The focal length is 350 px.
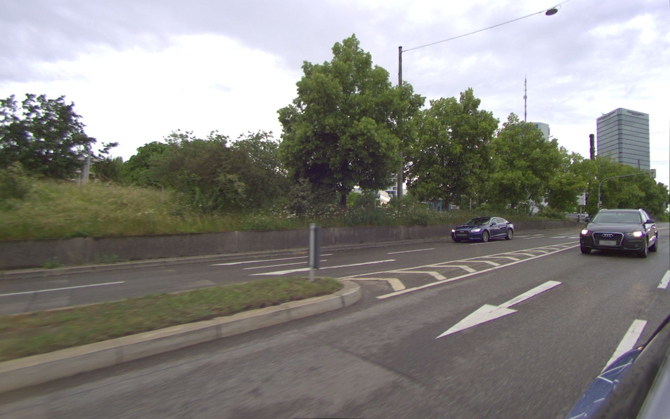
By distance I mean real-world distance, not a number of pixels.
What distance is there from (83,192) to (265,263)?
8.90m

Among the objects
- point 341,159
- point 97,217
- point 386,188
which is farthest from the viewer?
point 386,188

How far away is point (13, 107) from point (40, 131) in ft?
12.8

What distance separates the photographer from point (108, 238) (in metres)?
11.4

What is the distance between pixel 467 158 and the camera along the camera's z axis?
24231 mm

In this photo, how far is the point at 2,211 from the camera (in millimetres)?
11246

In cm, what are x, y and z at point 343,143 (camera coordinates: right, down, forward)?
(66, -293, 1702)

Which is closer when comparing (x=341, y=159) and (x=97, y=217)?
(x=97, y=217)

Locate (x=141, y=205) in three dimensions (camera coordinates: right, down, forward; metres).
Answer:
(-7.30, 0.01, 13.38)

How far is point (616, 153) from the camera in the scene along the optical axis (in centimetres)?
4711

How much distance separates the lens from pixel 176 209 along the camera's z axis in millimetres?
14423

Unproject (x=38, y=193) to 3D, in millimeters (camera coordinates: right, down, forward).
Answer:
(-10533, -407, 12503)

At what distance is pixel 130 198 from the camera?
1418 cm

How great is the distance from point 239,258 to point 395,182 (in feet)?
32.6

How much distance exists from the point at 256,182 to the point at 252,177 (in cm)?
31

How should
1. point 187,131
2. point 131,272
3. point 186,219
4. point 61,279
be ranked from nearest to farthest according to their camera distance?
point 61,279
point 131,272
point 186,219
point 187,131

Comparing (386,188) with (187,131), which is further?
(187,131)

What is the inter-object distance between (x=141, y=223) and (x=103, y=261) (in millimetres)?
1740

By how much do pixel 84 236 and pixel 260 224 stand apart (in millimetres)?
6227

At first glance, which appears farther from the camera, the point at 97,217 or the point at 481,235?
the point at 481,235

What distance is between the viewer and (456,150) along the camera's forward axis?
23.5 m

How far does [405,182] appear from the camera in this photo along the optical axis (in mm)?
27808

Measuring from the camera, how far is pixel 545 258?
10.7m
